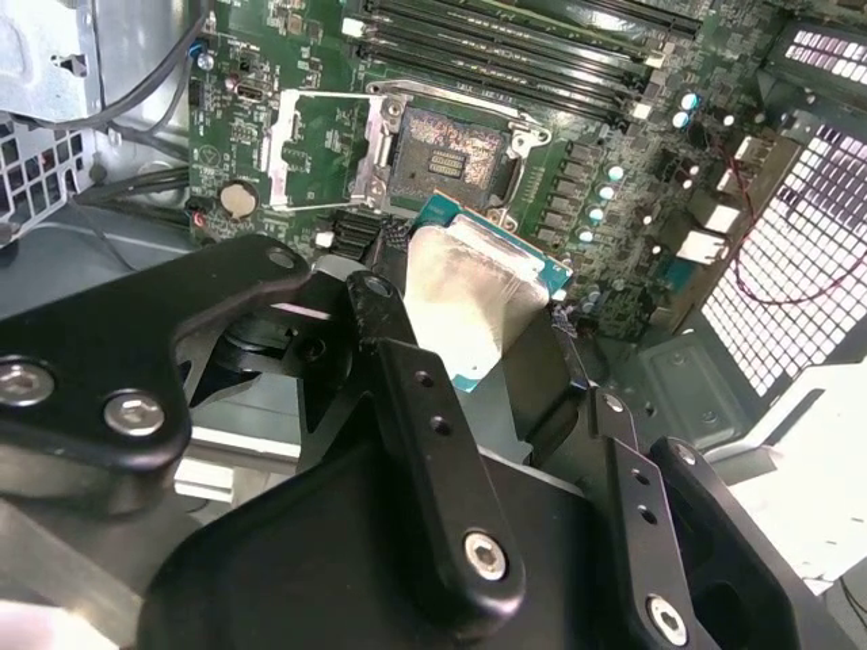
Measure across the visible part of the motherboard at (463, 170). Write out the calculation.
True size ~ 29.9 cm
Edge pixels: (191, 170), (724, 170)
Apparent size = 724 - 191 = 533 px
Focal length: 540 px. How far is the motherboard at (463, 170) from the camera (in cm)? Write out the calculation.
Distance = focal length * true size / apparent size = 540 * 29.9 / 533 = 30.3 cm
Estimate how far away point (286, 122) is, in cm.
24.7
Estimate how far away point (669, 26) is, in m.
0.256
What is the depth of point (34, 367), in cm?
6.1
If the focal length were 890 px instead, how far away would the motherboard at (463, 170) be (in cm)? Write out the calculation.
Distance = focal length * true size / apparent size = 890 * 29.9 / 533 = 49.9 cm
